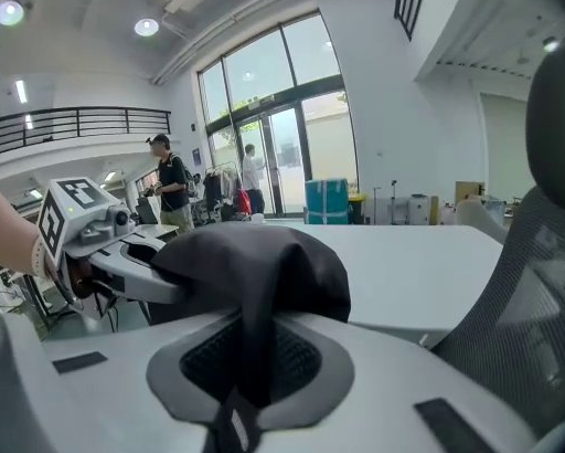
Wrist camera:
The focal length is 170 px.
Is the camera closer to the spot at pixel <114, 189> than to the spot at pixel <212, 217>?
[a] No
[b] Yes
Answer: [a]
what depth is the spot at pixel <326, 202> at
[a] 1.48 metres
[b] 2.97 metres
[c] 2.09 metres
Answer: [c]
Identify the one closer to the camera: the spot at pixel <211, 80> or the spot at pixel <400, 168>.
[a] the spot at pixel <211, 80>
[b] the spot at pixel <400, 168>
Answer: [b]
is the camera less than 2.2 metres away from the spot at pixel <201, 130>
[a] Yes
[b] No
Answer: [b]
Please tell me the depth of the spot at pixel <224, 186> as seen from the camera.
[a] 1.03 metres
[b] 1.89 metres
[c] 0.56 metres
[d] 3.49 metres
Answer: [d]
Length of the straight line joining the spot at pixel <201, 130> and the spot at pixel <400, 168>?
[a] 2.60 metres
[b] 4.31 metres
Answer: [b]
